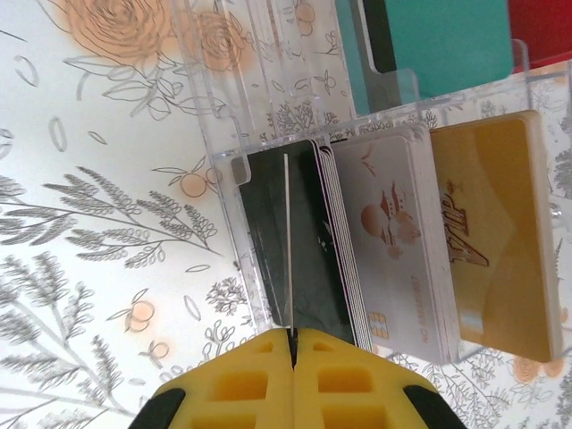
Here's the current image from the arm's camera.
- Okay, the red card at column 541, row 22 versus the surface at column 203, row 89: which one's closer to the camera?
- The red card at column 541, row 22
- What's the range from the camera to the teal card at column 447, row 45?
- Approx. 4.6 inches
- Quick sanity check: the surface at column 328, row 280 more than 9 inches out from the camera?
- No
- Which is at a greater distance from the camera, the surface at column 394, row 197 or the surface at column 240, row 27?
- The surface at column 240, row 27
